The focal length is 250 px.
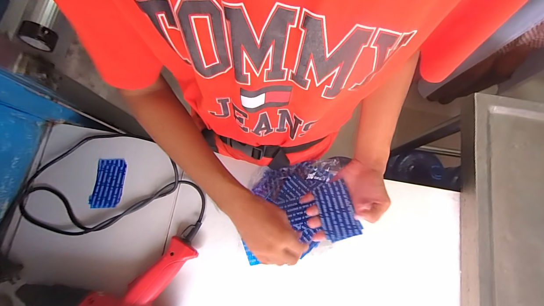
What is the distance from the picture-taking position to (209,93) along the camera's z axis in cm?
28.6

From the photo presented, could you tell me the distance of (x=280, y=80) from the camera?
25.9 cm

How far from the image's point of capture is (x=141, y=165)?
1.709 feet

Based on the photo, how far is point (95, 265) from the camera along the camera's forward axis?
46.4 cm

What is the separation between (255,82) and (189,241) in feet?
1.18

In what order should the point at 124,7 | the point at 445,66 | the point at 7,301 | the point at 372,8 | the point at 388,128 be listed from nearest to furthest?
1. the point at 372,8
2. the point at 124,7
3. the point at 445,66
4. the point at 388,128
5. the point at 7,301

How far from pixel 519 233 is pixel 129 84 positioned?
0.72m

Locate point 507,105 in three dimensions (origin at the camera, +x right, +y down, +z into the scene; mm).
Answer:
(508, -102, 529)

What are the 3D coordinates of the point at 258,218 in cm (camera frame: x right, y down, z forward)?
(-2.1, 9.8, 36.5)

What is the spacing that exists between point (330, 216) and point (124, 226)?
15.58 inches

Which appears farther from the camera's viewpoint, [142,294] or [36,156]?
[36,156]

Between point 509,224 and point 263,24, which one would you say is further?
point 509,224

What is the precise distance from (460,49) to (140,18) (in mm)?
338

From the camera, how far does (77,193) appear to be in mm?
515

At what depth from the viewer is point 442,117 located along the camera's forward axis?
1.49m

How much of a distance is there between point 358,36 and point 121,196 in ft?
1.71

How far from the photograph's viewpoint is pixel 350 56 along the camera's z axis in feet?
0.70

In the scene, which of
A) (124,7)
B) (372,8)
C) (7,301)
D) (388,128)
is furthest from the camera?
(7,301)

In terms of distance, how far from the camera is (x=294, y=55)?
226 mm

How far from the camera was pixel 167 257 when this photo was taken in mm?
453

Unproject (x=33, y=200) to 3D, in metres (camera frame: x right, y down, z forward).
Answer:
(-0.495, 0.099, 0.508)

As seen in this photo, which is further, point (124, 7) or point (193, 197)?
point (193, 197)

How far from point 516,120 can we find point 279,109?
56.6 cm
